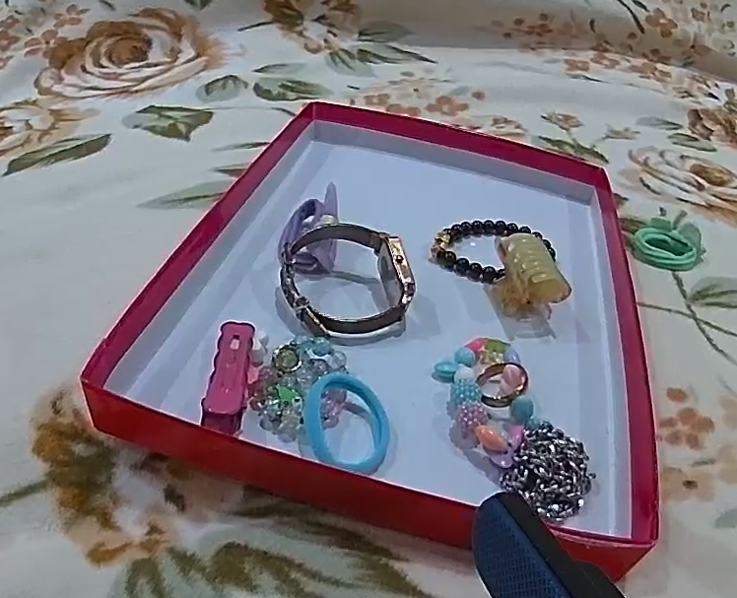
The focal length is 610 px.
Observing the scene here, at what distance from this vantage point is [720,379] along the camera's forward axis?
271mm

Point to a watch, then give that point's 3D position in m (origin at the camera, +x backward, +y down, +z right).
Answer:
(348, 281), at (-0.305, -0.009, -0.010)

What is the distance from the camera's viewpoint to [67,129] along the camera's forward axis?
464 mm

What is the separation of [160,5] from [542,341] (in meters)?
0.495

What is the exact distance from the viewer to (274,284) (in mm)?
295

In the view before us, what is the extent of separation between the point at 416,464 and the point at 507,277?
0.372 feet

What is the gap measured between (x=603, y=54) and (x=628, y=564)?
592mm

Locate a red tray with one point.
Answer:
(625, 281)

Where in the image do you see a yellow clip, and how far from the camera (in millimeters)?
[529,262], 287 millimeters

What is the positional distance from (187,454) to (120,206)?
214mm

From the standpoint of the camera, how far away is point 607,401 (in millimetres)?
261

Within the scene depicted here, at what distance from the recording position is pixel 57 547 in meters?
0.192

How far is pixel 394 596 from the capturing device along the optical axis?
174 millimetres

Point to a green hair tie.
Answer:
[668,243]

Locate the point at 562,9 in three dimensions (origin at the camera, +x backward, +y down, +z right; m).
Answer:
(-0.591, -0.311, 0.227)

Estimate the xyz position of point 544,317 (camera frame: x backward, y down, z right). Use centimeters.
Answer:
(-30.2, 0.9, 9.1)

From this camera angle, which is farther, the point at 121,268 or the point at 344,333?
the point at 121,268

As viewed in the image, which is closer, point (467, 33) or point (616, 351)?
point (616, 351)

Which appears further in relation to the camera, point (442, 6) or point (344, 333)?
point (442, 6)

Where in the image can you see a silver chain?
[551, 473]

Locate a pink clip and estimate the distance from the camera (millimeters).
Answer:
[228, 374], 232 millimeters

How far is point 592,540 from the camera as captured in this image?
17.5 cm

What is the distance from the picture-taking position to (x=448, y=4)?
1.920 feet
